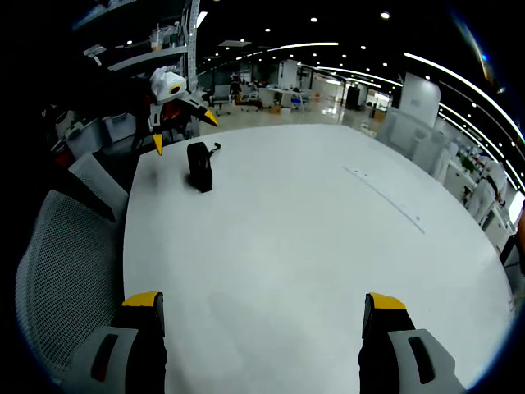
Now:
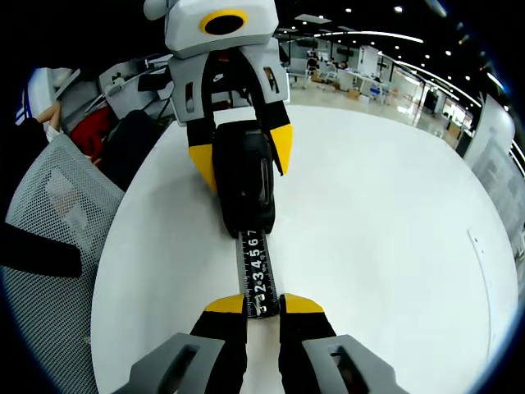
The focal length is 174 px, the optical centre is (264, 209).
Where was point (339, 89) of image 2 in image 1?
[261, 107]
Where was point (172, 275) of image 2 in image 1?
[179, 209]
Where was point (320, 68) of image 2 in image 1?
[242, 91]
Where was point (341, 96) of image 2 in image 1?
[264, 113]
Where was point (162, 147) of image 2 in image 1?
[144, 168]
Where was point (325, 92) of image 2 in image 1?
[248, 113]
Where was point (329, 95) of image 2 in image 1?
[252, 115]
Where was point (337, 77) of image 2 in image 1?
[259, 96]
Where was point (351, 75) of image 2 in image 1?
[271, 91]
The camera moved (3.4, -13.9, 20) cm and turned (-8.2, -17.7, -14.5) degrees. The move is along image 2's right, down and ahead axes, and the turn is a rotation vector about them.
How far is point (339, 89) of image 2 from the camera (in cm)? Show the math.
In image 1: (261, 107)
Lens distortion: too large to triangulate
Estimated depth ≈ 312.1 cm
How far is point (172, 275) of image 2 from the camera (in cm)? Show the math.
In image 1: (179, 209)
Lens distortion: too large to triangulate
Estimated depth ≈ 14.0 cm
